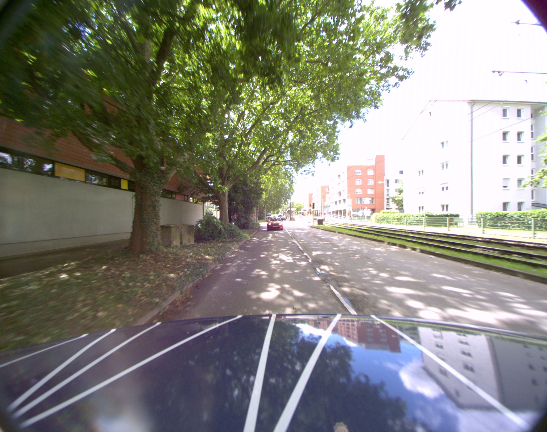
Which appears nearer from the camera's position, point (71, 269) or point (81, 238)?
point (71, 269)

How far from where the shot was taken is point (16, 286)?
165 inches

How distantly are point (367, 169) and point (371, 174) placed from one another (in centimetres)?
218

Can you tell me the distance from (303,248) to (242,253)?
3040 mm

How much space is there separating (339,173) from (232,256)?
6177cm

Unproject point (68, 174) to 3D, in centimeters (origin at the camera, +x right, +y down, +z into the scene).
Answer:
(-951, -199, 886)

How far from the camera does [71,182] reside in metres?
8.96

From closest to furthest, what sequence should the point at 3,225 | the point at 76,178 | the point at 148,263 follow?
the point at 148,263, the point at 3,225, the point at 76,178

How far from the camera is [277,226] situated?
20956 mm

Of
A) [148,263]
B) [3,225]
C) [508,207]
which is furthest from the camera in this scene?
[508,207]

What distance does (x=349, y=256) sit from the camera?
7464mm

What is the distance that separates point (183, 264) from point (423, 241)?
43.4ft

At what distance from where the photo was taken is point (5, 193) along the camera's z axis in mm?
6745

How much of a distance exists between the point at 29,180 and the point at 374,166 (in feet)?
207

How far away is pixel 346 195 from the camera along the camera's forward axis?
56.8m

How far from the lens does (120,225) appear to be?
11715mm

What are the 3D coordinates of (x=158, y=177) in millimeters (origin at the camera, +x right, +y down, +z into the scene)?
(-3589, -1263, 5923)

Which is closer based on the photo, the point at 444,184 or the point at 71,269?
the point at 71,269

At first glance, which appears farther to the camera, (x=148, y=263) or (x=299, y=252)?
(x=299, y=252)

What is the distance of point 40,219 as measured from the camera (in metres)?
7.74

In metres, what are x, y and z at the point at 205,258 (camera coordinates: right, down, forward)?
(-2.42, 1.40, 6.76)

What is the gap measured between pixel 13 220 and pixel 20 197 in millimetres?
861

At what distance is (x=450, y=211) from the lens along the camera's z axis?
24.2m
